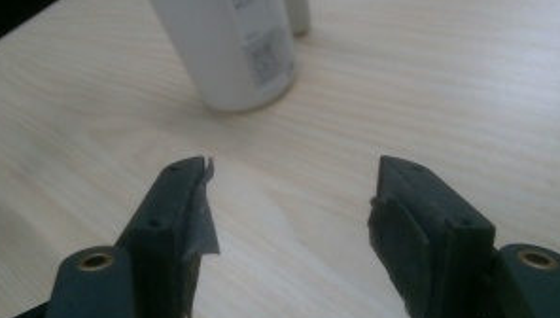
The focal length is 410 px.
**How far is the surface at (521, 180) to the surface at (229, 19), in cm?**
They're about 16.0 cm apart.

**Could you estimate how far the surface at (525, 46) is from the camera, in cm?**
Maybe 24.5 cm.

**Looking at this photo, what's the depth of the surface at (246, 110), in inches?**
About 10.4 in.

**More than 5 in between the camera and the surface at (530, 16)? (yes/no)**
yes

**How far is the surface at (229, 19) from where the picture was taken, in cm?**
It's 21.5 cm away.

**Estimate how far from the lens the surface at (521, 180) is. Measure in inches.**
7.5 in or so.

